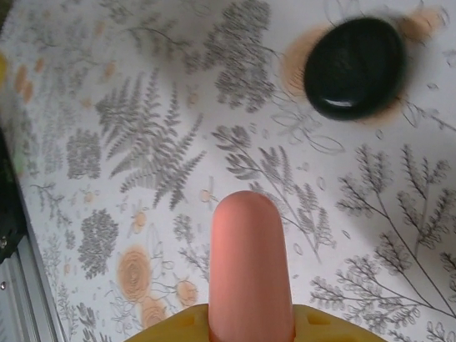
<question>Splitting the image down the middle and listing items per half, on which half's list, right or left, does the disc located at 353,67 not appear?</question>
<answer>left</answer>
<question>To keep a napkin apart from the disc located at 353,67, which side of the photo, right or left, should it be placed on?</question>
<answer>left</answer>
